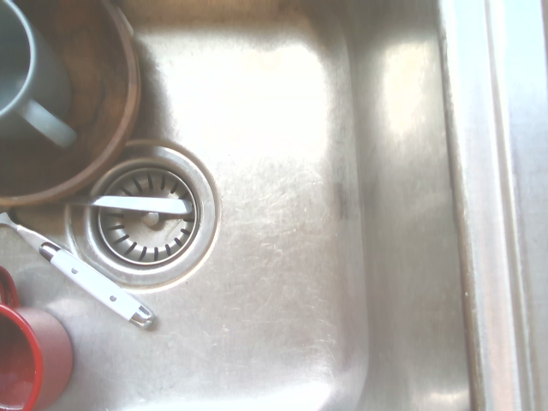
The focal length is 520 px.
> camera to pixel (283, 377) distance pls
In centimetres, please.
39cm
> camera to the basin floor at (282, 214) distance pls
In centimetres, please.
40cm
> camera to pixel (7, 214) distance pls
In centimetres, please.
40cm
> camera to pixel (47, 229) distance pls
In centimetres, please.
40cm
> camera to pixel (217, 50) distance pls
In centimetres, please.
41cm
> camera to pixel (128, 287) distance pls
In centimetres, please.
39cm
